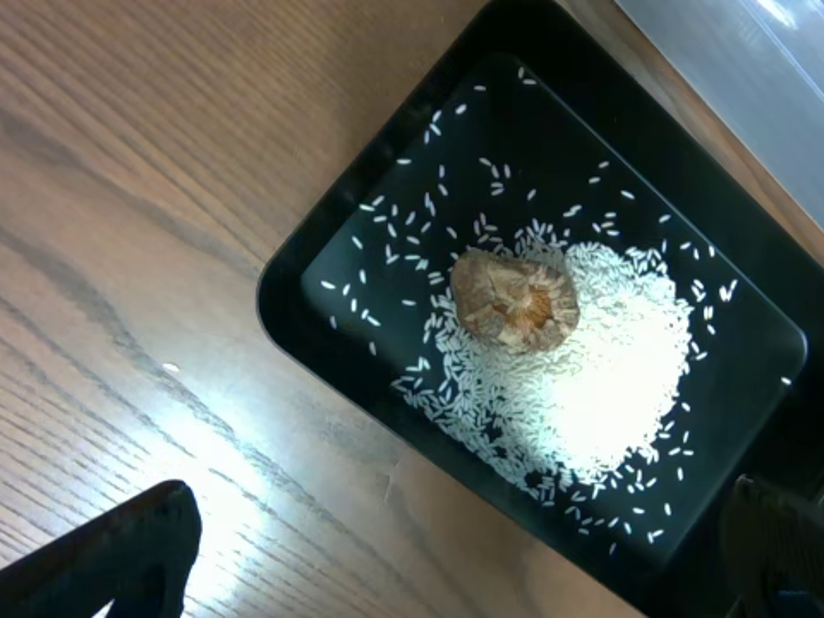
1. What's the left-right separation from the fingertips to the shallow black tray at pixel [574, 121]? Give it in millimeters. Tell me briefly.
Probably 57 mm right.
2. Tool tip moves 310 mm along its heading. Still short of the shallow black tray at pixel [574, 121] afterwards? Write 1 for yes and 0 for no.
0
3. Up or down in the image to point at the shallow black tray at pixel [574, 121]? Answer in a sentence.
Shift up, then it points at the shallow black tray at pixel [574, 121].
